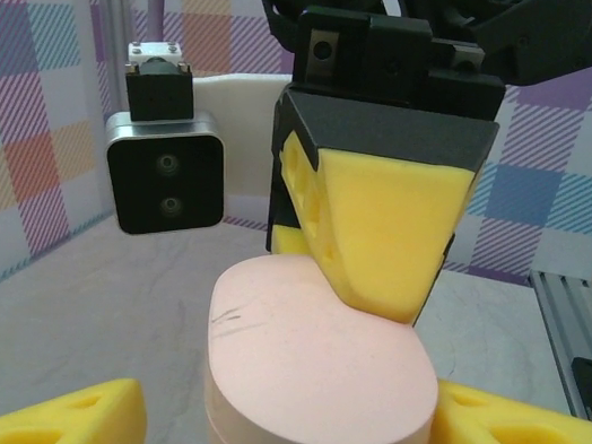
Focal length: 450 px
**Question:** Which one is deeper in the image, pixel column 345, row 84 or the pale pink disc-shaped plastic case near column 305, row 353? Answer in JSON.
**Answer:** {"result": "pixel column 345, row 84"}

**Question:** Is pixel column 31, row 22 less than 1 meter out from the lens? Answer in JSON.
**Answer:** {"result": true}

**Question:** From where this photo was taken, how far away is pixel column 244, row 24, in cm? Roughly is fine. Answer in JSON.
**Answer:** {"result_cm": 71}

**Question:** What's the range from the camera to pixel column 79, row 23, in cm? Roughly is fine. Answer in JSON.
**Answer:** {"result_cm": 69}

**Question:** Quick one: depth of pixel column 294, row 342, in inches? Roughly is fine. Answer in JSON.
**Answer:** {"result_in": 3}

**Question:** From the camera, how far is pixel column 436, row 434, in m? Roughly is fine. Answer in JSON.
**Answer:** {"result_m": 0.08}

